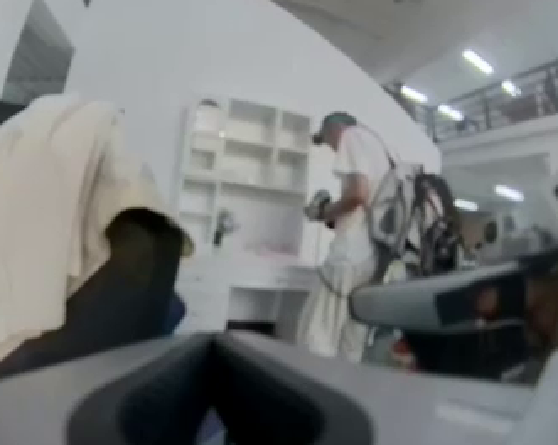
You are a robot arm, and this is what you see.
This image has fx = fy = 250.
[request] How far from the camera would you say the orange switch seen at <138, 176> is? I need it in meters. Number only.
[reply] Can't see any orange switch.
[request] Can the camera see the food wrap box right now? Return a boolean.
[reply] False
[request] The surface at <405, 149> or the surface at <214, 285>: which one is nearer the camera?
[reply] surface at <214, 285>
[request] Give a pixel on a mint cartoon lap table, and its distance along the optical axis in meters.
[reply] No mint cartoon lap table in this image.
